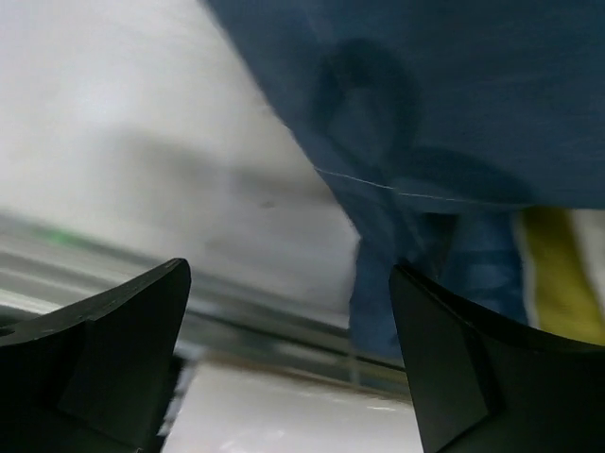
1. Which of the two, the spot at pixel [397, 79] or the spot at pixel [168, 141], is further from the camera?
the spot at pixel [168, 141]
2. What's farther from the viewpoint: the spot at pixel [219, 354] or the spot at pixel [280, 105]?
the spot at pixel [219, 354]
3. Ranking the spot at pixel [513, 277] and the spot at pixel [537, 174] by distance from the camera, which comes out farther?
the spot at pixel [513, 277]
4. What distance separates the spot at pixel [168, 141] from the spot at pixel [483, 136]? Answer in cm.
about 11.6 cm
